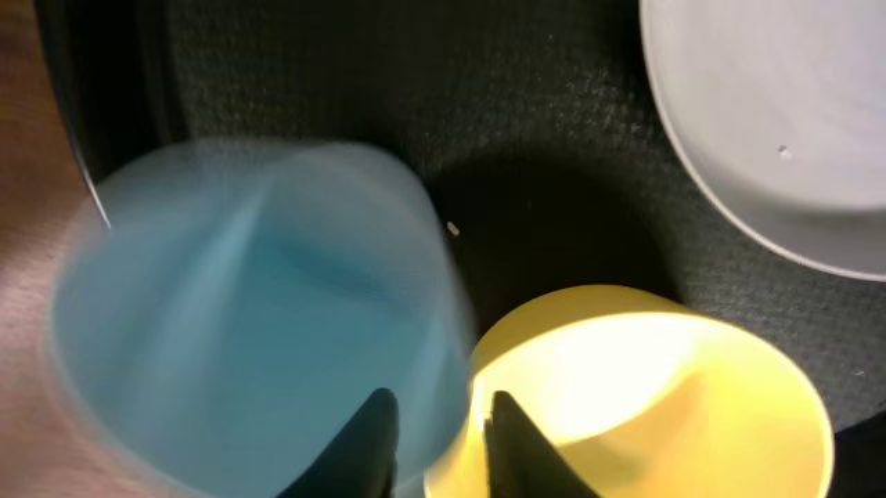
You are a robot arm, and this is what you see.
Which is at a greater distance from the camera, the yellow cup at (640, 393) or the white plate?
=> Of the yellow cup at (640, 393) and the white plate, the camera is farther from the yellow cup.
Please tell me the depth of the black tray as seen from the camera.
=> In this image, the depth of the black tray is roughly 147 mm.
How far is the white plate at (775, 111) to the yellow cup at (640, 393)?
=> The white plate at (775, 111) and the yellow cup at (640, 393) sit about 109 mm from each other.
